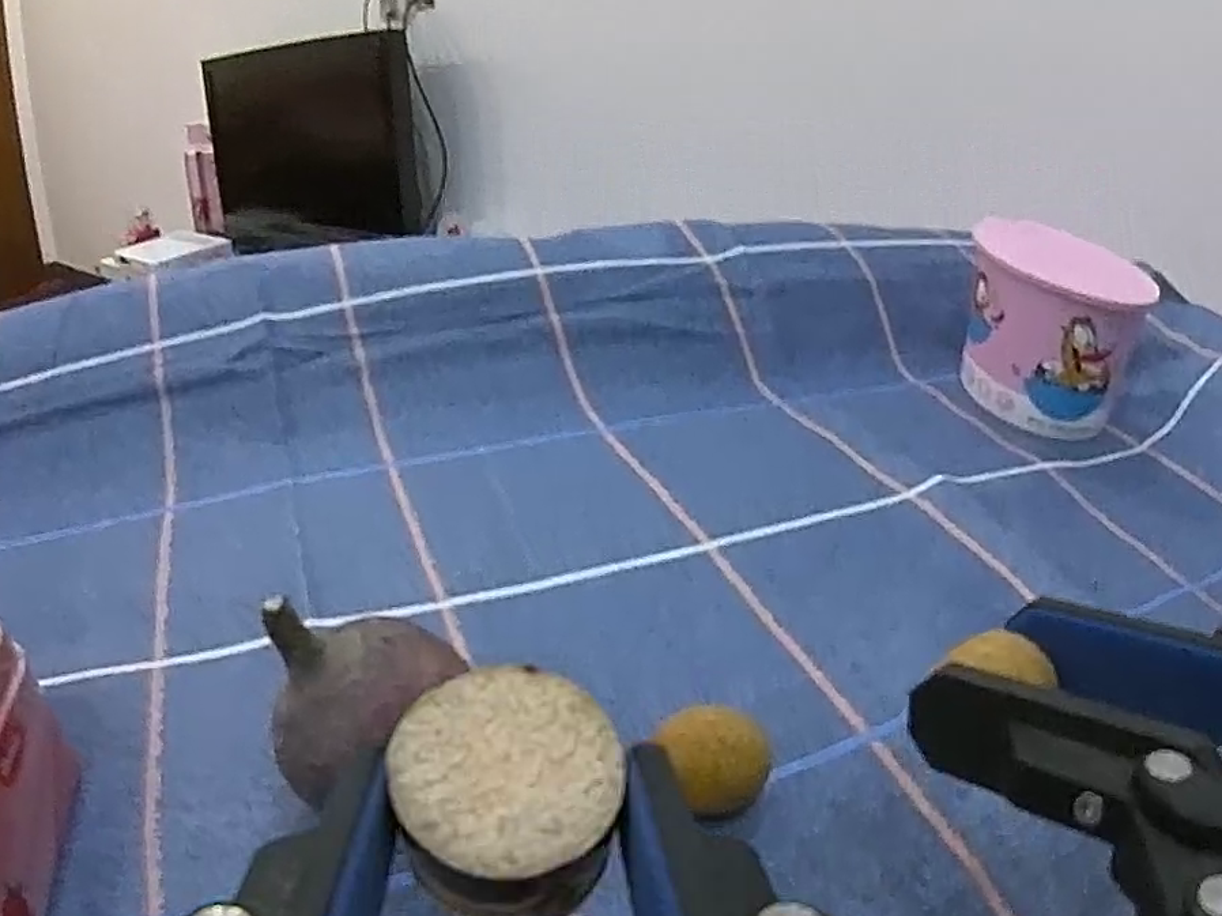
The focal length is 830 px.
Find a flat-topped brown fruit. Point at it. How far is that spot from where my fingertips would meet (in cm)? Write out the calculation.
Where the fingertips would meet: at (503, 776), depth ≈ 13.1 cm
Flat-topped brown fruit: at (509, 768), depth ≈ 11.2 cm
Ahead = object depth - fingertip depth = 11.2 - 13.1 = -1.9 cm
Right of the fingertips ≈ 0.1 cm
Down from the fingertips ≈ -0.6 cm
Distance = √(ahead² + right² + down²) = √((-1.9)² + 0.1² + (-0.6)²) = 2.0 cm
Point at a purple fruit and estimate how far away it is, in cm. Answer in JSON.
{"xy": [358, 675], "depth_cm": 16.5}
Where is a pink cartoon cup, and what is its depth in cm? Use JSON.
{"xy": [1060, 306], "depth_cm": 29.9}
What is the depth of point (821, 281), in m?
0.389
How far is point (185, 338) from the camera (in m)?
0.339
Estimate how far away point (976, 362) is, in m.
0.360
